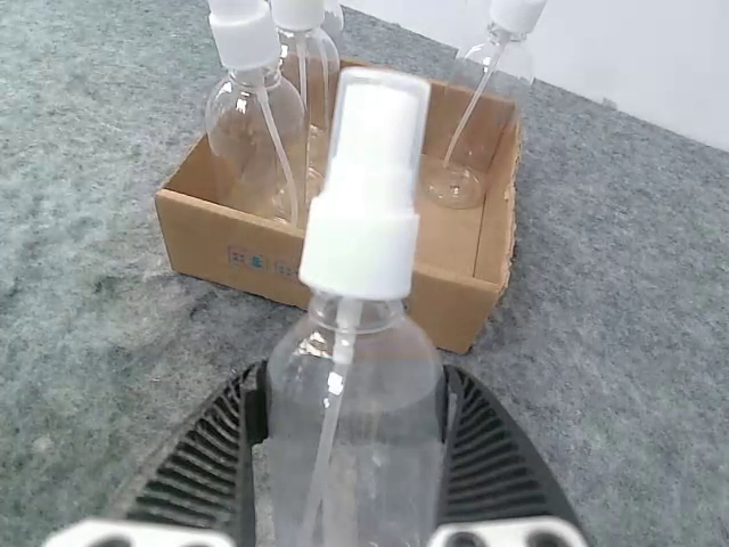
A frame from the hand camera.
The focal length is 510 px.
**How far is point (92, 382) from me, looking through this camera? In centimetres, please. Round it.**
22 centimetres

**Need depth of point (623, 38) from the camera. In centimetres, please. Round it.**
38 centimetres

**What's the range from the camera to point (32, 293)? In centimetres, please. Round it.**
24 centimetres

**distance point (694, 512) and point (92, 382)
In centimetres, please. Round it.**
27 centimetres

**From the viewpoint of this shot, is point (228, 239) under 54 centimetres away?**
yes

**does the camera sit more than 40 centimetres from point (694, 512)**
no

